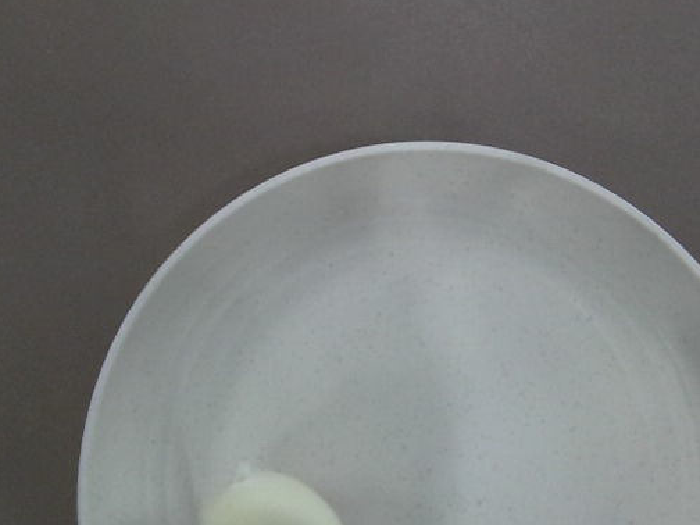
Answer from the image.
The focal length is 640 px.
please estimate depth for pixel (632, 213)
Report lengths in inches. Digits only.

7.4

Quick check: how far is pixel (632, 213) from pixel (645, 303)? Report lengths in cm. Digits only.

2.9

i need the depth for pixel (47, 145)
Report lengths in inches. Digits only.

8.7

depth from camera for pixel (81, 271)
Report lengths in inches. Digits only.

8.4

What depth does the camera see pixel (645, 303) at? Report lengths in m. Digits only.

0.196

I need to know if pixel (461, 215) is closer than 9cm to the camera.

no

